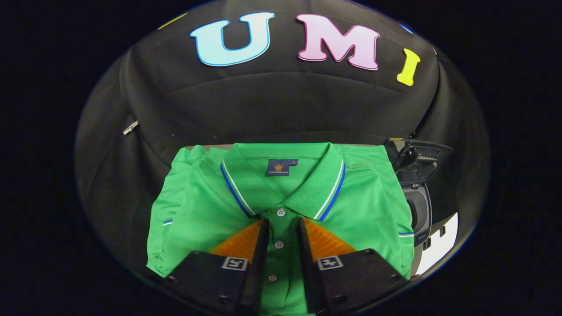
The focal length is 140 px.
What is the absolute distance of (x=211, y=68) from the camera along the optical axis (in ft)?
1.326

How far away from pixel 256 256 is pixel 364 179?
0.503 ft

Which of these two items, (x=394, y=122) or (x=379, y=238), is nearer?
(x=379, y=238)

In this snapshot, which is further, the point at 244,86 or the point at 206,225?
the point at 244,86

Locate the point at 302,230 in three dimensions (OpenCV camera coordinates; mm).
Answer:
(16, 65, 110)

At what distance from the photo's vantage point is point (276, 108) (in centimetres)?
62.1

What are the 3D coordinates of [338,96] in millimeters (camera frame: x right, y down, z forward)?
(257, -362, 571)

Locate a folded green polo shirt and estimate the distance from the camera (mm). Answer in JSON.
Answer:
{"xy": [281, 197], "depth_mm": 154}

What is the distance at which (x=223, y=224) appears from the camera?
0.447 feet

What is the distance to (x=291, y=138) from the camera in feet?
2.513

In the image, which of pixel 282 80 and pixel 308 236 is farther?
pixel 282 80

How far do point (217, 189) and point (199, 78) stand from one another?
59.9 cm

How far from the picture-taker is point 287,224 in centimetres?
13.4

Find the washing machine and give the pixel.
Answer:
(419, 210)

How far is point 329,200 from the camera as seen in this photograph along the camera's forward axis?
0.143m

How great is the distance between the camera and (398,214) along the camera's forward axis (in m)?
0.126

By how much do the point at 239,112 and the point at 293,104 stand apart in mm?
256

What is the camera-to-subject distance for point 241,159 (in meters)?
0.188

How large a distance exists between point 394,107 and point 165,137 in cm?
138.6
